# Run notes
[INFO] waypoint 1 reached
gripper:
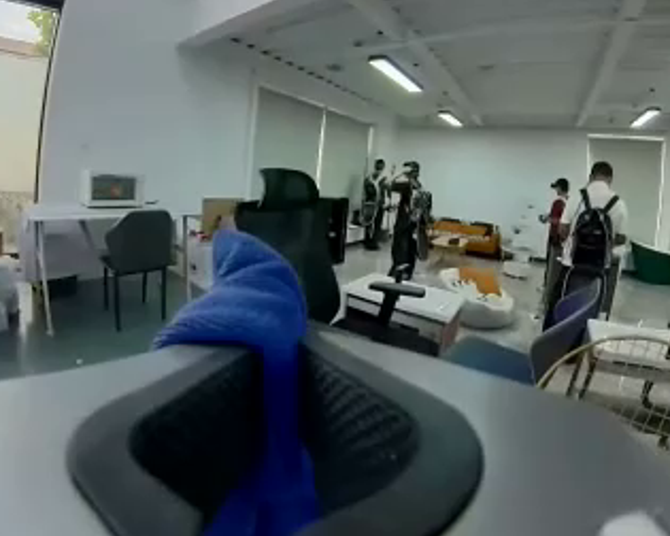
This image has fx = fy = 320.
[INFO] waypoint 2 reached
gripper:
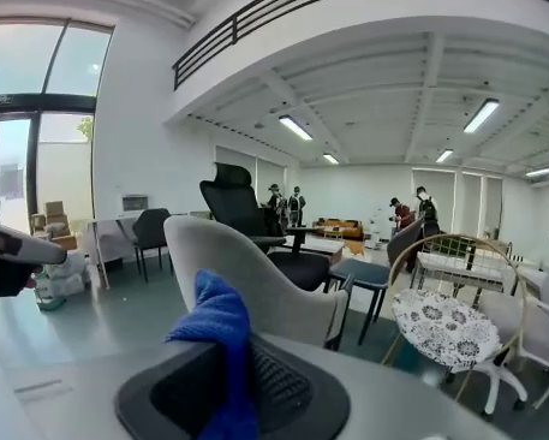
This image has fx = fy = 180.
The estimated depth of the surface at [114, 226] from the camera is 1.7 m.
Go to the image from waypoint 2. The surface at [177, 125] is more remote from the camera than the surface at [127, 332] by 2.1 m.
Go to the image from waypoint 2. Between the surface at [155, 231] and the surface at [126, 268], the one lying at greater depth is the surface at [126, 268].
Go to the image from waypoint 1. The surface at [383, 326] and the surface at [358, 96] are 4.9 m apart.
